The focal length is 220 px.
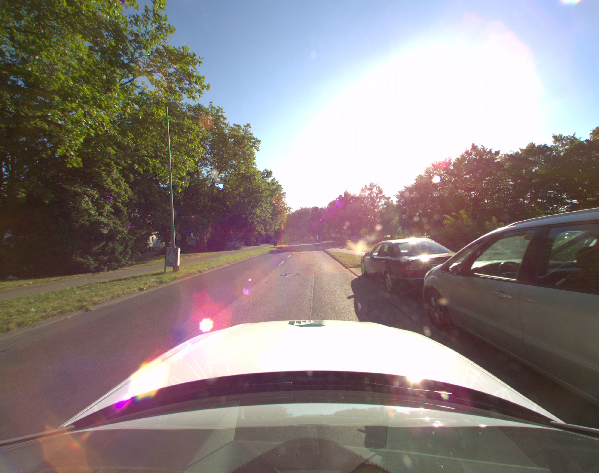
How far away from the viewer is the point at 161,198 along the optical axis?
68.5ft

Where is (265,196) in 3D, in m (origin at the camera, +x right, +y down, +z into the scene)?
(-5.73, -5.74, 33.34)

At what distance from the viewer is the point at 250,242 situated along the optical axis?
61.7 meters

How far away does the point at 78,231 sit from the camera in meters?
12.6

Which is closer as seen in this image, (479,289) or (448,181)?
(479,289)

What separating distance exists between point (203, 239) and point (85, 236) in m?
15.6

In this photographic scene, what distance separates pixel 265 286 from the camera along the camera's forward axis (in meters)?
7.45

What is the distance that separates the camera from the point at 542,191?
80.5ft

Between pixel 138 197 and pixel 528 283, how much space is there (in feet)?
74.4

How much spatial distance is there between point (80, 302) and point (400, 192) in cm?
3296

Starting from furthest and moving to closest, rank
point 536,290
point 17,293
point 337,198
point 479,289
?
point 337,198 → point 17,293 → point 479,289 → point 536,290

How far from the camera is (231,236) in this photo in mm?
39041

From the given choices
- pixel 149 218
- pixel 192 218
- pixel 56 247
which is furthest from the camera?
pixel 192 218

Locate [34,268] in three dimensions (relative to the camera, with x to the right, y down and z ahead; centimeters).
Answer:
(-1420, 174, 1183)

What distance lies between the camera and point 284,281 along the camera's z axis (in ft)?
27.2

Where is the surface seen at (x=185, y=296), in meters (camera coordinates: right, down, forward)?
(-3.46, 1.77, 6.57)

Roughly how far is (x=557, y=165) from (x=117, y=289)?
3641 cm

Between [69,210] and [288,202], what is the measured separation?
4484 cm

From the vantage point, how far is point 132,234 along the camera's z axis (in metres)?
15.9

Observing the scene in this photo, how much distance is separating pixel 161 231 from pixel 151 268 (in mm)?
9589

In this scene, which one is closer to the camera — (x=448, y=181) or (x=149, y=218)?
(x=149, y=218)

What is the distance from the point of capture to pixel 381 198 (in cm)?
7004

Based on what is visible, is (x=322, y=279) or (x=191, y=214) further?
(x=191, y=214)
